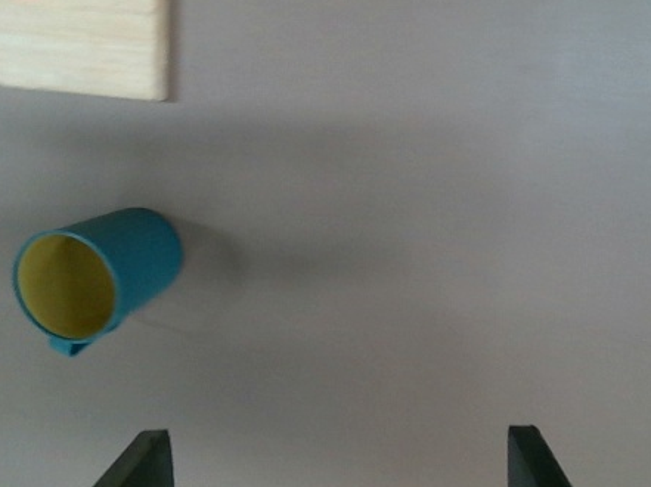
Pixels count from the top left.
1. How far must the end effector move forward until its tips are level with the cup in inches?
around 11.3 inches
2. how far should the hand go to the side and up or down to be in front of the cutting board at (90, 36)
Give it in inches.
left 8.0 inches and up 6.9 inches
3. Still short of the cutting board after the jaws advance 25 inches straight ahead?
no
